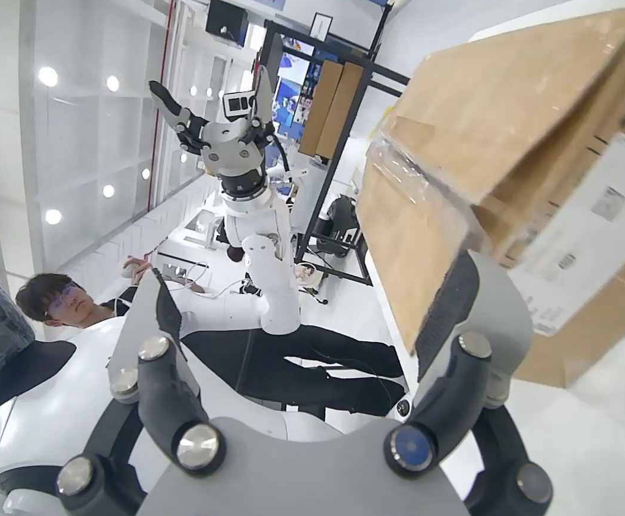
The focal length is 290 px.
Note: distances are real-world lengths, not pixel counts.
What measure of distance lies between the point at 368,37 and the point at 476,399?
494.2 cm

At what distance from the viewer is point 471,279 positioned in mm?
84

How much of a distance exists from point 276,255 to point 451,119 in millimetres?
326

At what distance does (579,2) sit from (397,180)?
344 mm

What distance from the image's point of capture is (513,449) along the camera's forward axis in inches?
2.80

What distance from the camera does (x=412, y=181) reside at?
312mm

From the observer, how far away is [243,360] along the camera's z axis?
1.055 meters

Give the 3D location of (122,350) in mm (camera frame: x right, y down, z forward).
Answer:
(-55, 27, 85)

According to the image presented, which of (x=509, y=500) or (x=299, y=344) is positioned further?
(x=299, y=344)

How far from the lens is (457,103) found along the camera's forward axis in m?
0.250

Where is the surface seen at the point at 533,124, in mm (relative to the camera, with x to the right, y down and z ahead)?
(129, -76, 156)

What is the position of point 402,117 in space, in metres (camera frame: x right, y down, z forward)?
(0.118, -0.182, 0.367)

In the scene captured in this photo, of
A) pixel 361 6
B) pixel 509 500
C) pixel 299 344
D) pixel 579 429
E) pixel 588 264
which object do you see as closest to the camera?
pixel 509 500

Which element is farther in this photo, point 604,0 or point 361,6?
point 361,6

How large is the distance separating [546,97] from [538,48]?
4.4cm

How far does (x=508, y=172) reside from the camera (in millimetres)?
163

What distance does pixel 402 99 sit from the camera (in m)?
0.390

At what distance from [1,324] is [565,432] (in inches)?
27.59

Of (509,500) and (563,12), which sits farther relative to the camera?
(563,12)

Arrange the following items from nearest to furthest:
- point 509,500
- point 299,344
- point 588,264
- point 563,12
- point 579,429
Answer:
point 509,500
point 588,264
point 579,429
point 563,12
point 299,344

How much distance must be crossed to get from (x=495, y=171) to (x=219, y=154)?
11.15 inches

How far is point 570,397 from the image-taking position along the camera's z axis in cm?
24.9

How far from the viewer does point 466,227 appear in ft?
0.664
